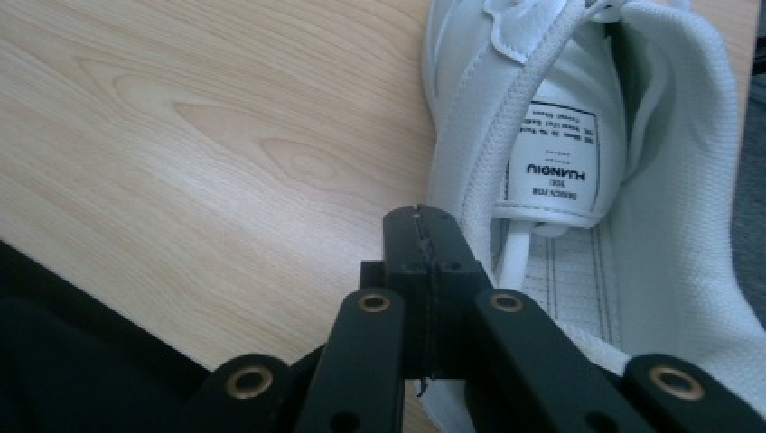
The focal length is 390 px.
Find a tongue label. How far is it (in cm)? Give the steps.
Position in the image: (551, 172)
Endpoints: (543, 221), (563, 106)
Size in pixels = √((563 - 543)² + (221 - 106)²) = 117 px
Physical size ≈ 4.6 cm
Depth = focal length × physical size / size in pixels = 390 × 4.6 / 117 = 15.3 cm
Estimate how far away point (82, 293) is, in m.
0.175
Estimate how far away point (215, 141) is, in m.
0.210
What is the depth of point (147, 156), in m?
0.205
